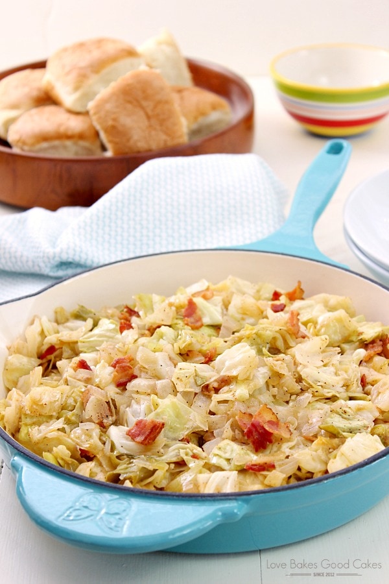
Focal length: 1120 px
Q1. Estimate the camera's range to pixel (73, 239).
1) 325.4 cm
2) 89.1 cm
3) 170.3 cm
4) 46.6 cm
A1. 2) 89.1 cm

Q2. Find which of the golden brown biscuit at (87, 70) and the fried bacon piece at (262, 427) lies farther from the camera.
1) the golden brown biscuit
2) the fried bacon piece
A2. 1) the golden brown biscuit

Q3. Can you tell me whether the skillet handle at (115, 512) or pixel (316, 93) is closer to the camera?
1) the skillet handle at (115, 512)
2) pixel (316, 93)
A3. 1) the skillet handle at (115, 512)

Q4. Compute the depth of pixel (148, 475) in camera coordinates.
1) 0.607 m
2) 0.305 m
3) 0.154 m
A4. 1) 0.607 m

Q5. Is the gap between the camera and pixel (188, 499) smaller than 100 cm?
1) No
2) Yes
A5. 2) Yes

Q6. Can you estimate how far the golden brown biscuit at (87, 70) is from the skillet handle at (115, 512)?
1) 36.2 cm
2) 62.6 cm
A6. 2) 62.6 cm

